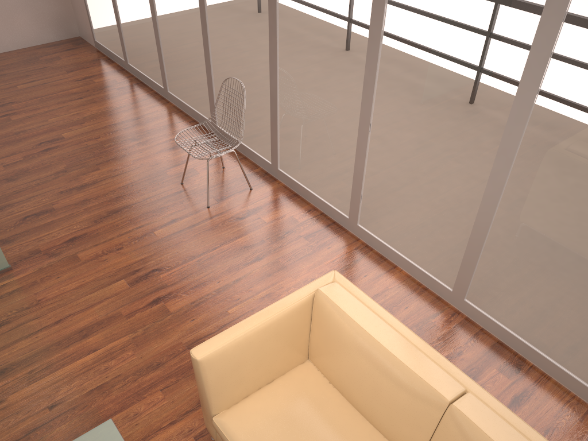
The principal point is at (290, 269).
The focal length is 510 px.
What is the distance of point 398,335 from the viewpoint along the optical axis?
2.25 m

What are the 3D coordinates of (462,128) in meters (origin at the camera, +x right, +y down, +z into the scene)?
(0.96, -0.78, 2.82)

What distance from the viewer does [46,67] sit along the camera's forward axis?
647 cm

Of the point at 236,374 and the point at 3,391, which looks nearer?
the point at 236,374

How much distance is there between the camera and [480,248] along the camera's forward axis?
10.1 ft

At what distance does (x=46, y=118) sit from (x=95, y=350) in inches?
135

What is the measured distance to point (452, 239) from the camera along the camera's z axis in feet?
10.6

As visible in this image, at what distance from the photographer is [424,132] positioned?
10.00ft

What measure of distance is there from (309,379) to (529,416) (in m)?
1.33

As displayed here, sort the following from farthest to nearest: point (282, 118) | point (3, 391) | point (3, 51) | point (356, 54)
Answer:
point (3, 51) > point (282, 118) > point (356, 54) > point (3, 391)

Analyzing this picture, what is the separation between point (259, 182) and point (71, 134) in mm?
2140

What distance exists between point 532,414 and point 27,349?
10.0ft

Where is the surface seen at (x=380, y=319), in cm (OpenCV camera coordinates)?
(41, 23, 231)

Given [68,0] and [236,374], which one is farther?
[68,0]

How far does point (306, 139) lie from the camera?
401 centimetres

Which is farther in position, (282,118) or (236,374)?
(282,118)

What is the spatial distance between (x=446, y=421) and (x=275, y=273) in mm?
1944

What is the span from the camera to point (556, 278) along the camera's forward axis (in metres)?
2.75

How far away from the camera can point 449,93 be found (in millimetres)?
2791

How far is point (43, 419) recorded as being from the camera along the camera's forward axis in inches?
111

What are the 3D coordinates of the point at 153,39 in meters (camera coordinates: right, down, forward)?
(-1.47, -2.48, 5.45)

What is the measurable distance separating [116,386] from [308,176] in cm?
224

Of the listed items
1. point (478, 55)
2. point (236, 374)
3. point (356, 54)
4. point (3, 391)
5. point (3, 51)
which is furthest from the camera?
point (3, 51)
